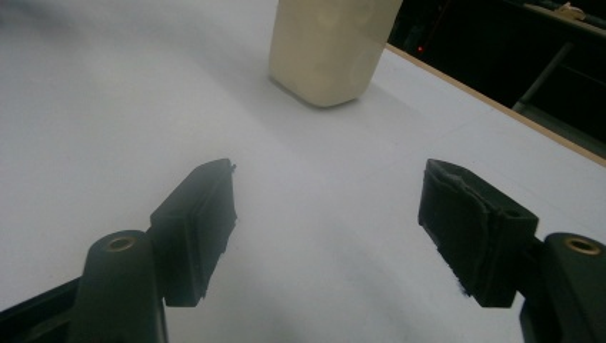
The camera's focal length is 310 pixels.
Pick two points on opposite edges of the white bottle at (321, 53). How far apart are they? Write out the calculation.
Actual size ≈ 9.6 cm
Edge pixels: (270, 53), (380, 53)
Size in the image = 380 - 270 = 110 px
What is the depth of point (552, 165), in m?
0.309
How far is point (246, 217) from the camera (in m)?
0.168
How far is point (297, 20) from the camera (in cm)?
24.2
